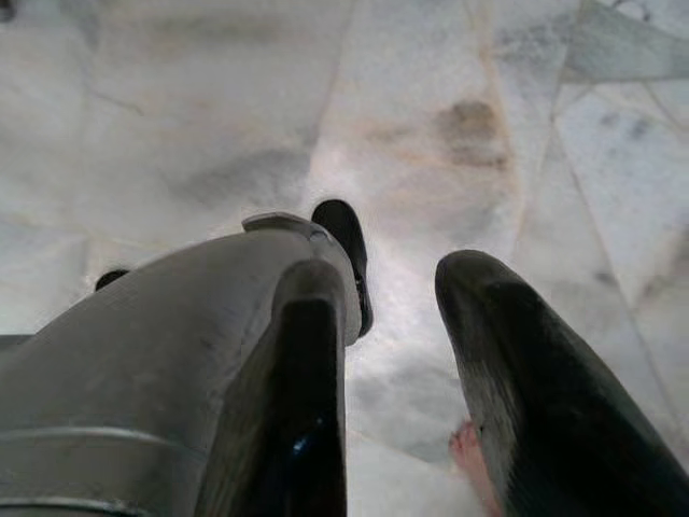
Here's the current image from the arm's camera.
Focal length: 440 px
- Taking depth into account, what's the distance between the point at (363, 358) and the point at (25, 103)?
Options: 905 mm | 599 mm | 1369 mm
- 599 mm
- Let me know the depth of the point at (389, 192).
Options: 628 mm | 300 mm | 2743 mm | 1312 mm
- 628 mm
- Tell me how far into the scene the point at (549, 95) sits, measured from the camera.
Options: 632 mm | 929 mm | 430 mm | 1367 mm
- 632 mm
- From where this photo was taken, how far away is the point at (377, 158)?
Options: 413 mm | 624 mm | 1425 mm | 943 mm
- 624 mm
- How far is the point at (377, 158) to the point at (549, 95)?
Options: 270 mm | 528 mm | 138 mm
- 270 mm
